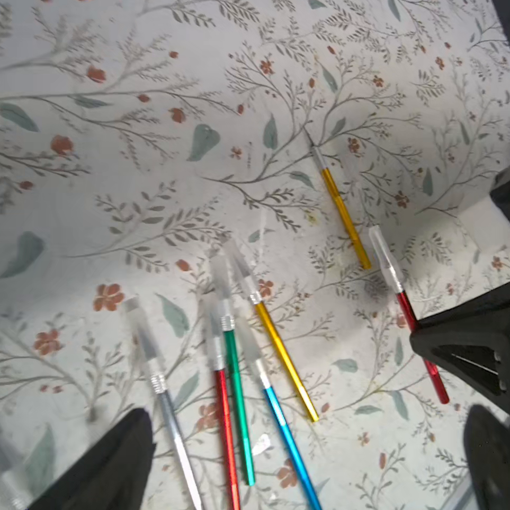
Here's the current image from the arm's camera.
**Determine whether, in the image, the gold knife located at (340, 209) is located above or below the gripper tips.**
above

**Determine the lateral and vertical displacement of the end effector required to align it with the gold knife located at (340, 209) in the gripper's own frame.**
right 3.4 cm, then down 4.7 cm

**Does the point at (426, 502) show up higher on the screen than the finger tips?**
no

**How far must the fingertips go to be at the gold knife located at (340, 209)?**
approximately 23.6 cm

